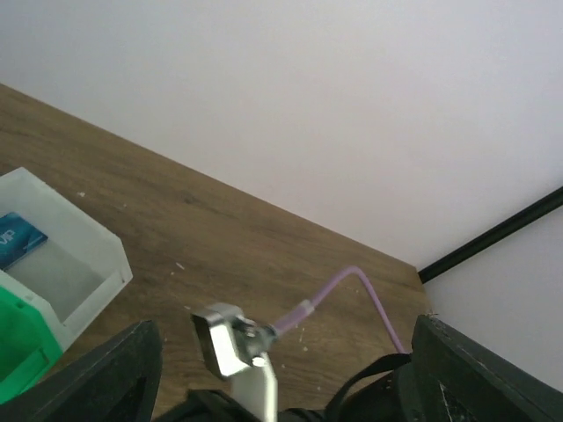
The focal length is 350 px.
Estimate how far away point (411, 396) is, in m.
0.20
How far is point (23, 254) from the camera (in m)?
0.41
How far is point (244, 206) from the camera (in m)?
0.74
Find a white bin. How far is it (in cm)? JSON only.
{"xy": [69, 279], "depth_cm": 43.3}
